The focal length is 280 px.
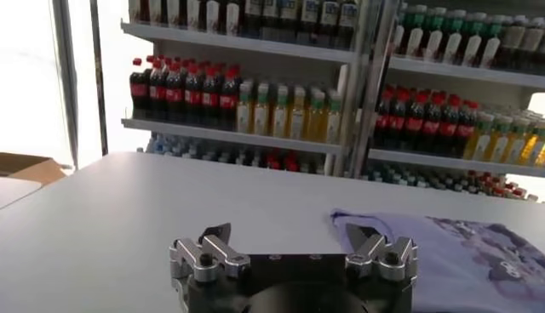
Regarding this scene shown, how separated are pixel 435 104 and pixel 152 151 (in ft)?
4.029

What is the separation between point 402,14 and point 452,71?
0.939 ft

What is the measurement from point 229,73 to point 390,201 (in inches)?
31.32

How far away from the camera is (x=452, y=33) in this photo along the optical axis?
1.058 metres

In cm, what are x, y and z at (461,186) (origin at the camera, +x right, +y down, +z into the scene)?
(85.6, 11.6, 126.3)

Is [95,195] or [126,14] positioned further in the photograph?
[126,14]

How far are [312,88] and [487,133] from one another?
2.397 feet

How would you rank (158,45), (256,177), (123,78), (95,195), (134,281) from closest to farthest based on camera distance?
(134,281) → (95,195) → (256,177) → (158,45) → (123,78)

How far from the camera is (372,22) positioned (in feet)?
3.319

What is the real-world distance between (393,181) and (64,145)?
2093 millimetres

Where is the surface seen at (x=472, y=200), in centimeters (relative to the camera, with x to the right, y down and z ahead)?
(43.0, 8.5, 60.0)

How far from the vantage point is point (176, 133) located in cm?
114.0

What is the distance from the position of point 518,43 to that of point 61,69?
2331mm

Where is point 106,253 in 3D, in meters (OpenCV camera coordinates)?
(-0.194, 0.108, 0.327)

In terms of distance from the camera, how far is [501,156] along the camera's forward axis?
115.9 cm

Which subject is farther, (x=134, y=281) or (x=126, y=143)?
(x=126, y=143)

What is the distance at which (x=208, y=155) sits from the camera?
125.7 centimetres

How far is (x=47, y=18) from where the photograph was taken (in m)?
1.638

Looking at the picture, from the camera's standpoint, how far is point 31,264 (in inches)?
11.72

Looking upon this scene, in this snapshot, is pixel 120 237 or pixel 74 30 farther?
pixel 74 30

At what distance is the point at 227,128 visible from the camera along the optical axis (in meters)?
1.154

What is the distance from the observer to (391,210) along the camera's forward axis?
512mm

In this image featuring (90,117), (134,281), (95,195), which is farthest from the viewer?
(90,117)
